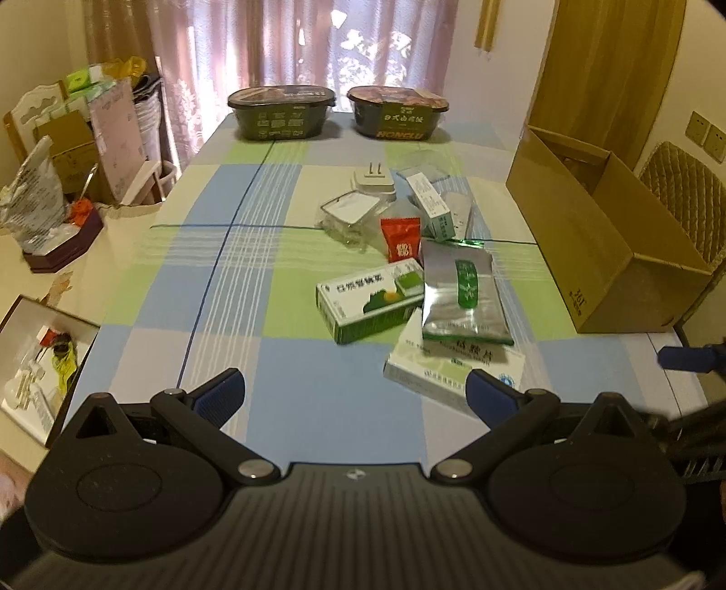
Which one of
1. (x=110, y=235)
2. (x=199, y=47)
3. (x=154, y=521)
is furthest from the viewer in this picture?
(x=199, y=47)

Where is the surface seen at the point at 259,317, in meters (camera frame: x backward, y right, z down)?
(-0.332, -0.097, 0.028)

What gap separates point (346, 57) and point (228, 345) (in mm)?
1503

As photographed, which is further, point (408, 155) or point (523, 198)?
point (408, 155)

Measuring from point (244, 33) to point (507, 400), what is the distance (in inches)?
63.70

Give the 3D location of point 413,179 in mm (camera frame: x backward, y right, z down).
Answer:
(-458, 80, -156)

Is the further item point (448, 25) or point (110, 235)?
point (448, 25)

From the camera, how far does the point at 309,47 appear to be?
1.238 meters

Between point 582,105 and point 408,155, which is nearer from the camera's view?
point 408,155

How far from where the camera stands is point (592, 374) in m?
0.308

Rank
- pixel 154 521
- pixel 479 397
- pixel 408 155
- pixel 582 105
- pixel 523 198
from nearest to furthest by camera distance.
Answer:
pixel 154 521 → pixel 479 397 → pixel 523 198 → pixel 408 155 → pixel 582 105

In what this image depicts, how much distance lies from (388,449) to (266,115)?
56.7 cm

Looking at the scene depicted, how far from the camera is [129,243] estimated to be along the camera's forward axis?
30.15 inches

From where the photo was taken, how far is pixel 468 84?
1.071m

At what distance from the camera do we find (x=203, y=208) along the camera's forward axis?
0.444 metres

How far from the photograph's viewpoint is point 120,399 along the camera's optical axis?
0.251 metres

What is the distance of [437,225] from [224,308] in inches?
10.18

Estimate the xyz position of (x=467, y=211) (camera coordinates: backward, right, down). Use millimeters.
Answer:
(-458, 158, -112)

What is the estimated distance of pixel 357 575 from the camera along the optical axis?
0.117 feet

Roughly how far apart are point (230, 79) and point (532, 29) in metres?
1.268

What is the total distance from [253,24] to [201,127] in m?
0.598

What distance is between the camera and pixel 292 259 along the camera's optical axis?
1.285 ft

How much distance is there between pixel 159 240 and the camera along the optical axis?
39.6cm
